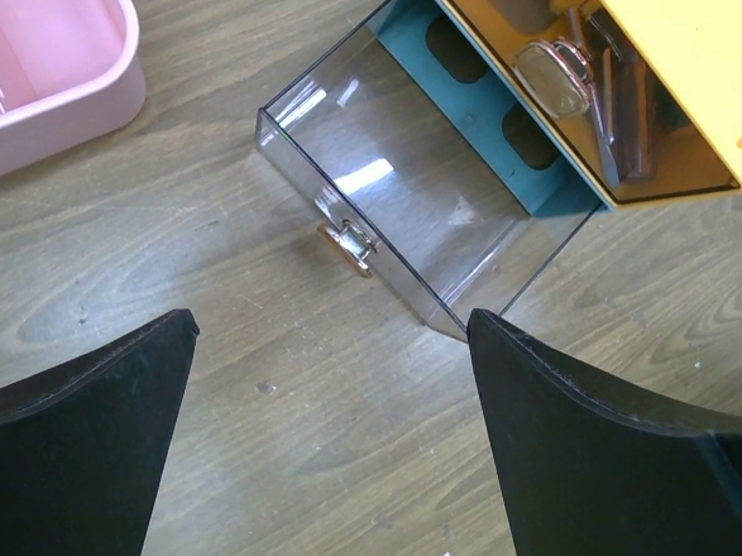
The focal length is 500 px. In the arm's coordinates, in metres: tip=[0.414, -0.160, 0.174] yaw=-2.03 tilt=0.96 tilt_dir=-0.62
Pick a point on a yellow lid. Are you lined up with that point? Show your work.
Yellow lid: at (679, 0)
Going straight down, the gripper lands at: (282, 306)
Error right in the picture ≈ 0.138 m
Error up in the picture ≈ 0.121 m
Picture right, in the arm's axes = (cos(yaw), sin(yaw)) = (cos(-2.03), sin(-2.03)) = (-0.443, -0.896)
Picture up, in the arm's axes = (-sin(yaw), cos(yaw)) = (0.896, -0.443)
Move = error right × picture right + error up × picture up = 0.138 × (-0.443, -0.896) + 0.121 × (0.896, -0.443) = (0.047, -0.177) m
Target = tip + move = (0.414, -0.160) + (0.047, -0.177) = (0.461, -0.337) m
Length of the move = √(0.047² + (-0.177)²) = 0.183 m
Lined up (within 0.02 m)? 0.183 ≥ 0.02, so no
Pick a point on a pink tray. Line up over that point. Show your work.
Pink tray: at (41, 70)
Going straight down, the gripper lands at: (282, 306)
Error right in the picture ≈ -0.132 m
Error up in the picture ≈ 0.130 m
Picture right, in the arm's axes = (cos(yaw), sin(yaw)) = (cos(-2.03), sin(-2.03)) = (-0.443, -0.896)
Picture up, in the arm's axes = (-sin(yaw), cos(yaw)) = (0.896, -0.443)
Move = error right × picture right + error up × picture up = -0.132 × (-0.443, -0.896) + 0.130 × (0.896, -0.443) = (0.175, 0.061) m
Target = tip + move = (0.414, -0.160) + (0.175, 0.061) = (0.589, -0.099) m
Length of the move = √(0.175² + 0.061²) = 0.185 m
Lined up to begin with (within 0.02 m)? 0.185 ≥ 0.02, so no
